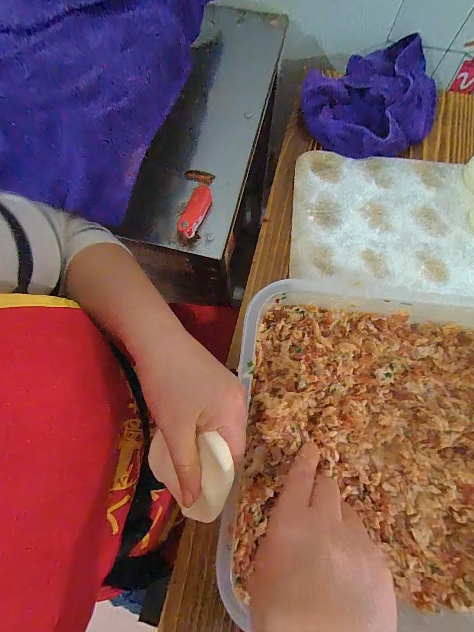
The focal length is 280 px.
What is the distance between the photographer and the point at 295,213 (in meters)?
0.423

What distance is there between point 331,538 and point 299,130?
54.9 centimetres

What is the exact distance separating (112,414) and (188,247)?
209 mm

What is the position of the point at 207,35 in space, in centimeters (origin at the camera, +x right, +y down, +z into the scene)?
(-5.7, -54.2, 54.4)

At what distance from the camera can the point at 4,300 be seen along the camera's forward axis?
18.0cm

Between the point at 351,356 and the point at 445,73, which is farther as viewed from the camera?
the point at 445,73

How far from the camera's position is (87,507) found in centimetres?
22.2

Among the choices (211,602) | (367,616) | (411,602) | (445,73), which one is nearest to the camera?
(367,616)

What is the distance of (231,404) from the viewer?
0.650 feet

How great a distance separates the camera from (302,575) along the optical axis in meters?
0.152

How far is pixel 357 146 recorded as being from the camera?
432 mm

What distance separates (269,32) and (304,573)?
2.408ft

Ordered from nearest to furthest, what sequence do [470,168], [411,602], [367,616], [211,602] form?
[367,616] < [411,602] < [211,602] < [470,168]

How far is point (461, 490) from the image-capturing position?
0.270 metres

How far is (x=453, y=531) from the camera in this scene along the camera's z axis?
0.854 feet

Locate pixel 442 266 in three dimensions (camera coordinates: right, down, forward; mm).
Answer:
(289, -70, 395)

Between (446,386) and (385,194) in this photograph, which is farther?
(385,194)

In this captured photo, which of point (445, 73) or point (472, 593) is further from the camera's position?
point (445, 73)

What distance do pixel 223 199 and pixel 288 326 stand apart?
3.550 feet

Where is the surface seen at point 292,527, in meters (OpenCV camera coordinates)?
(0.032, 0.123, 0.164)

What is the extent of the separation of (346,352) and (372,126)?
1.164 ft

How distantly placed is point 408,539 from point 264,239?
372 millimetres

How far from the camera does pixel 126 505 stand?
0.273 m
